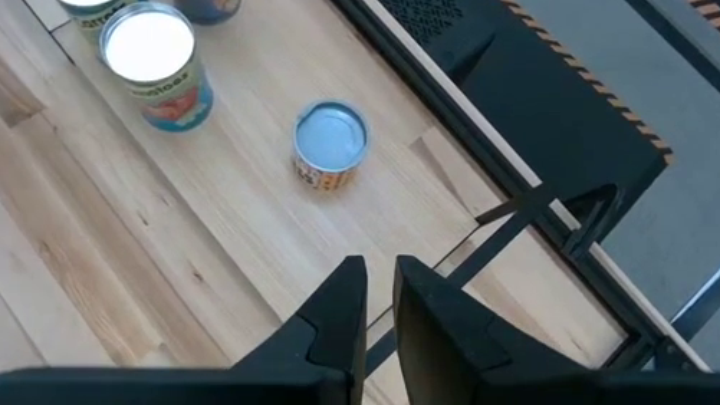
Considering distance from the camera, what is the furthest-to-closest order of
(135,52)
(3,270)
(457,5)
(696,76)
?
(696,76), (457,5), (3,270), (135,52)

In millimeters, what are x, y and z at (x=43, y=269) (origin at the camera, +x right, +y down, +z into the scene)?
(-295, 63, 417)

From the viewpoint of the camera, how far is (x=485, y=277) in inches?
19.06

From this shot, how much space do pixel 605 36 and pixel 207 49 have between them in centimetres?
161.8

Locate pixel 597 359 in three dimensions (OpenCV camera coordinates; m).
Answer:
(0.240, 0.160, 0.483)

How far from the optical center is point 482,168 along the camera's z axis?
0.515 meters

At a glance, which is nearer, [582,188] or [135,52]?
[135,52]

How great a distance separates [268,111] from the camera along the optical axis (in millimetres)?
448

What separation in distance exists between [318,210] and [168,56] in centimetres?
18.2

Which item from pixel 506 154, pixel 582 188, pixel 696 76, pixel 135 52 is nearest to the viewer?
pixel 135 52

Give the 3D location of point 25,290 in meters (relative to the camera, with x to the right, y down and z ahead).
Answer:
(-0.308, 0.081, 0.410)

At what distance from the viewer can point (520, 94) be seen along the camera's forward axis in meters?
1.484

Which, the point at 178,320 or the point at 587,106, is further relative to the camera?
the point at 587,106

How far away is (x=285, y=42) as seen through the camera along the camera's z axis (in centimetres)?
47.2

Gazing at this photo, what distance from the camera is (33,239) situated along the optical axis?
42.2 centimetres

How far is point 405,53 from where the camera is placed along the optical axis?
518 millimetres

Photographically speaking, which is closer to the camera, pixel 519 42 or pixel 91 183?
pixel 91 183

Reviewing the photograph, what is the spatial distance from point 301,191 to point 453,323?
0.369m

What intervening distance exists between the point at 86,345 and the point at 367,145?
31.0 cm

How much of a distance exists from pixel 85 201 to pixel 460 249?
0.371 meters

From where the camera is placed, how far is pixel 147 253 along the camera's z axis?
436 millimetres

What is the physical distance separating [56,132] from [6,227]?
4.04 inches

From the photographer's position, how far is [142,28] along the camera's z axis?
342mm
